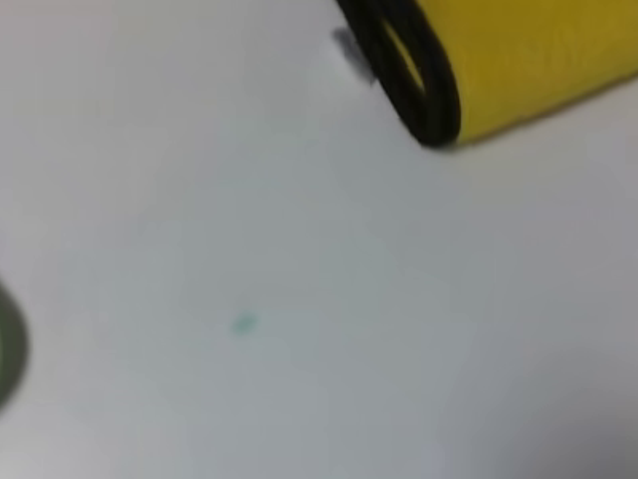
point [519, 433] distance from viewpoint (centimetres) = 34.6
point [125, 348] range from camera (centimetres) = 35.7
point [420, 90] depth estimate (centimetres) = 36.1
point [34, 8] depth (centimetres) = 39.0
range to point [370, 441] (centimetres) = 34.7
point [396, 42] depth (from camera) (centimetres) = 36.2
